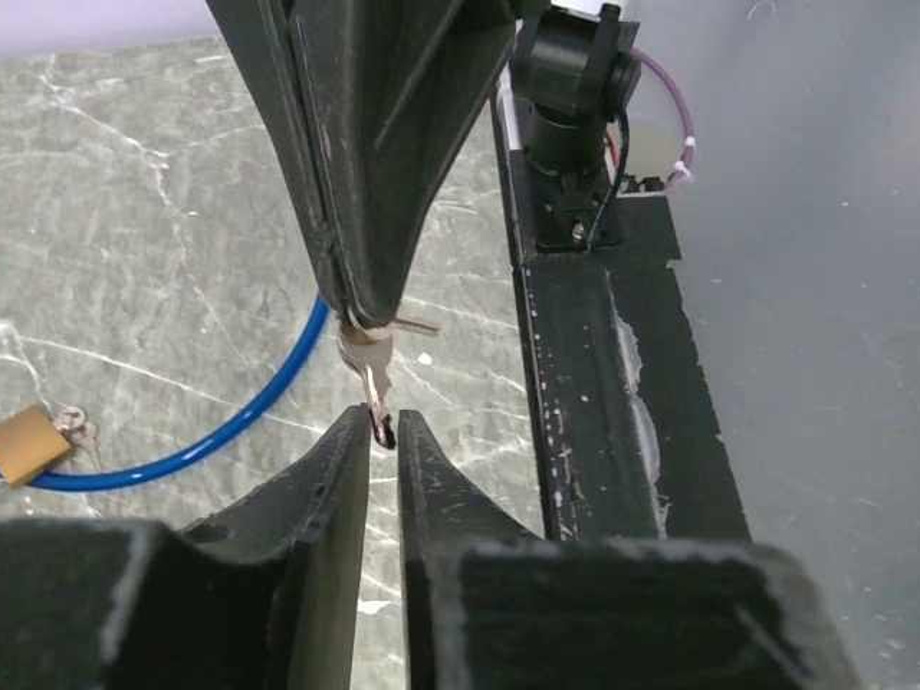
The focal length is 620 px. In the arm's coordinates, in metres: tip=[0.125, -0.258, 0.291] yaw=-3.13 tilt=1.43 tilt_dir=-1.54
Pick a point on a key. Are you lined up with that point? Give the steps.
Key: pixel (367, 352)
Spot straight below the gripper: (450, 603)
Gap right in the picture ≈ -0.004 m
Gap up in the picture ≈ 0.014 m
Picture right, in the arm's axes = (cos(yaw), sin(yaw)) = (cos(-3.13), sin(-3.13)) = (-1.000, -0.012)
Picture up, in the arm's axes = (-sin(yaw), cos(yaw)) = (0.012, -1.000)
Move = gap right * picture right + gap up * picture up = -0.004 * (-1.000, -0.012) + 0.014 * (0.012, -1.000) = (0.004, -0.014) m
New position = tip + move = (0.125, -0.258) + (0.004, -0.014) = (0.129, -0.272) m
Length of the move = sqrt(0.004^2 + (-0.014)^2) = 0.015 m
Lined up (within 0.02 m)? 0.015 < 0.02, so yes
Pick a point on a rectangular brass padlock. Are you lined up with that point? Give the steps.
Rectangular brass padlock: pixel (23, 444)
Spot straight below the gripper: (450, 603)
Gap right in the picture ≈ -0.306 m
Gap up in the picture ≈ 0.104 m
Picture right, in the arm's axes = (cos(yaw), sin(yaw)) = (cos(-3.13), sin(-3.13)) = (-1.000, -0.012)
Picture up, in the arm's axes = (-sin(yaw), cos(yaw)) = (0.012, -1.000)
Move = gap right * picture right + gap up * picture up = -0.306 * (-1.000, -0.012) + 0.104 * (0.012, -1.000) = (0.307, -0.100) m
New position = tip + move = (0.125, -0.258) + (0.307, -0.100) = (0.432, -0.358) m
Length of the move = sqrt(0.307^2 + (-0.100)^2) = 0.323 m
Lined up (within 0.02 m)? 0.323 >= 0.02, so no
